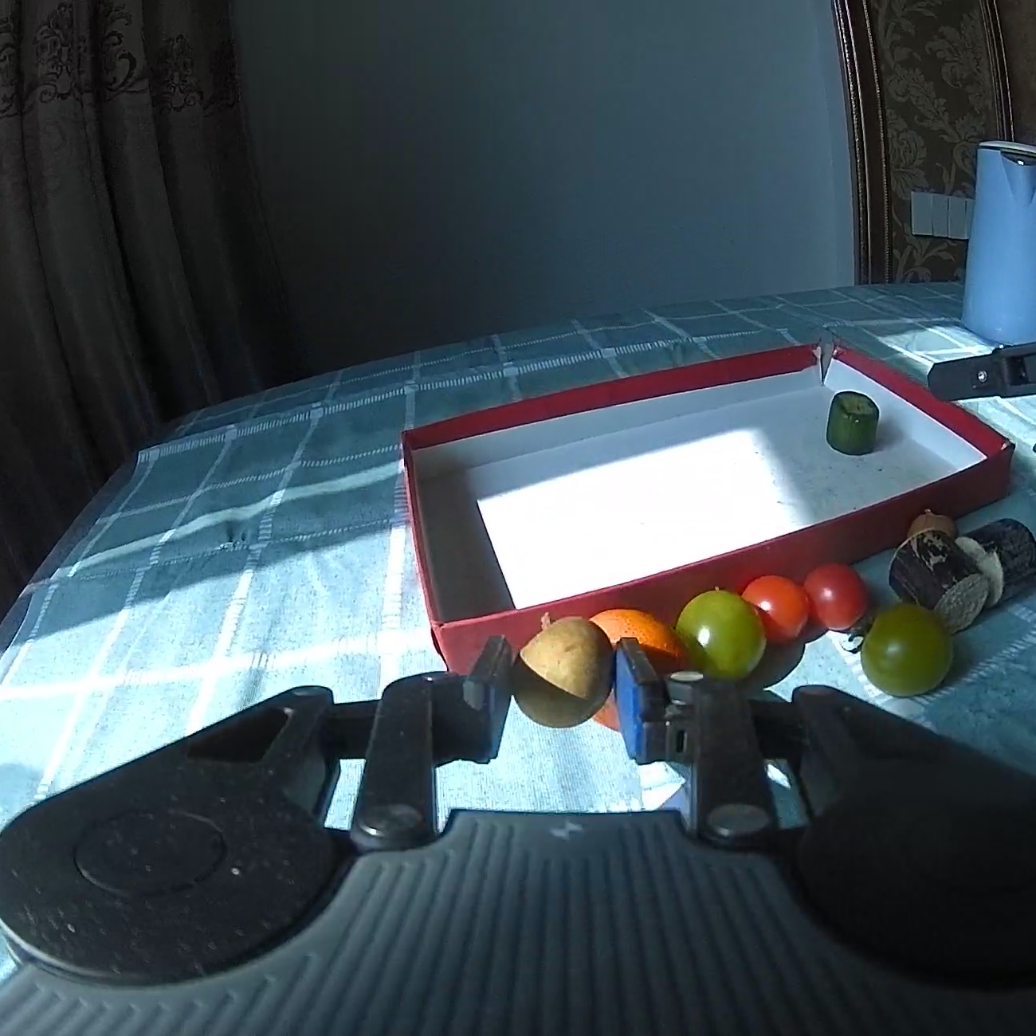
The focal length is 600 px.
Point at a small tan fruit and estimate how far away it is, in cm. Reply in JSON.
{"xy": [562, 674], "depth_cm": 13.1}
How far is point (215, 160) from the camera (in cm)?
92.4
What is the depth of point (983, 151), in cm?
44.5
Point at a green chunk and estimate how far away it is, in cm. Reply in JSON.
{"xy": [853, 415], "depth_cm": 32.4}
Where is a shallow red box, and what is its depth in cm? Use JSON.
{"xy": [645, 491], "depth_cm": 32.6}
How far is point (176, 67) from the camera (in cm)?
71.9
